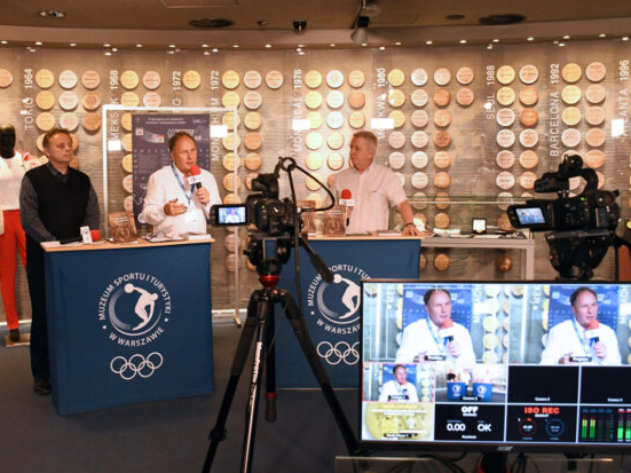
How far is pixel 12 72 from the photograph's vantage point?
626 centimetres

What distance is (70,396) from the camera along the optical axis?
3665 millimetres

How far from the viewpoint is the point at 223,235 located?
238 inches

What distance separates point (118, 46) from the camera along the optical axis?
6404 mm

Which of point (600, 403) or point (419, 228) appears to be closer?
point (600, 403)

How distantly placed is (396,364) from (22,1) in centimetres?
493

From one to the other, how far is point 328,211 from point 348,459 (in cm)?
259

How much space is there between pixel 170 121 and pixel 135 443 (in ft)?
9.84

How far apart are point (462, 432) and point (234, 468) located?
1651 mm

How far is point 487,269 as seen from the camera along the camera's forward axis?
611cm

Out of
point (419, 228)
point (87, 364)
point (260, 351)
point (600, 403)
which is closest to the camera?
point (600, 403)

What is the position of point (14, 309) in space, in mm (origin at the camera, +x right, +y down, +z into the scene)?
(-2404, 585, 5402)

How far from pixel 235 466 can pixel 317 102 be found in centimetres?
446

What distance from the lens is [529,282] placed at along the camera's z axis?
156cm

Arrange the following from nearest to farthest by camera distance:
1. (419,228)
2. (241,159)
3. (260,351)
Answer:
(260,351)
(419,228)
(241,159)

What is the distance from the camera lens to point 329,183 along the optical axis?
6.61m

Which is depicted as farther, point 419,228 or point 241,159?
point 241,159

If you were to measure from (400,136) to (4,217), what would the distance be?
144 inches

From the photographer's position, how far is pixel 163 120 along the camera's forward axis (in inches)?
217

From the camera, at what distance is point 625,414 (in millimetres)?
1520

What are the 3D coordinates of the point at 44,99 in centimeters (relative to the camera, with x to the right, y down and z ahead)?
(-254, -129, 633)

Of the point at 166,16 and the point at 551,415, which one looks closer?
the point at 551,415

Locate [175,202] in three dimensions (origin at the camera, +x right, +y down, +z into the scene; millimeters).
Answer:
(-902, -222, 4360)
